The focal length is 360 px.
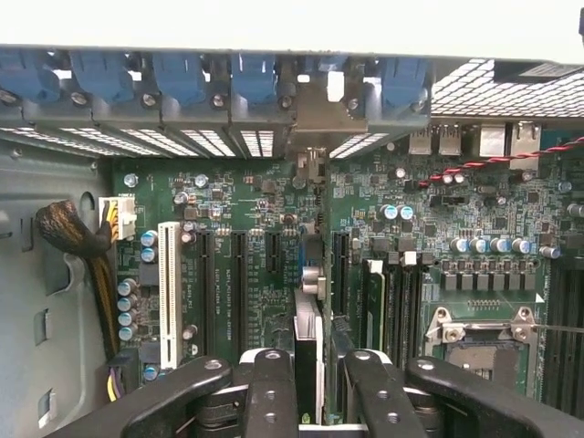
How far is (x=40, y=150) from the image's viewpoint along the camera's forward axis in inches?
6.11

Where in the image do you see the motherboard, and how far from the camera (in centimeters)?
(274, 228), 22.0 centimeters

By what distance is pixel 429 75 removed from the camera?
4.00 inches

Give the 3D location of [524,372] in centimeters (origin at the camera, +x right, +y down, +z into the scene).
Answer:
(15.4, 9.9, 23.5)

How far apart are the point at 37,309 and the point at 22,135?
0.076 metres

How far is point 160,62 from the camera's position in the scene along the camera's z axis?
0.300 feet

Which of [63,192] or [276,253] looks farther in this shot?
[276,253]

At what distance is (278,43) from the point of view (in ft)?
0.219

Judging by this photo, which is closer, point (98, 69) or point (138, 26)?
point (138, 26)

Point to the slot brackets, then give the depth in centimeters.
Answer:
[219,91], 10.6 centimeters

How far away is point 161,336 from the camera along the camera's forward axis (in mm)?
209

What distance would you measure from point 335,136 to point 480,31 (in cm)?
5.8

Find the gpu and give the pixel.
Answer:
[308, 350]

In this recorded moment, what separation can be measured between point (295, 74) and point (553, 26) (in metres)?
0.062

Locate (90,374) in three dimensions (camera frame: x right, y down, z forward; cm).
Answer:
(-11.3, 8.6, 20.1)

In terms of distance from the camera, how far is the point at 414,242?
8.83 inches

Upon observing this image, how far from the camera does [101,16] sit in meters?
0.065

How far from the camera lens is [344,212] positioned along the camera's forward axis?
0.222 meters

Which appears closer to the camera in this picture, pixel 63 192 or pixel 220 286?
pixel 63 192

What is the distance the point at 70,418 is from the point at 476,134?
0.263 m
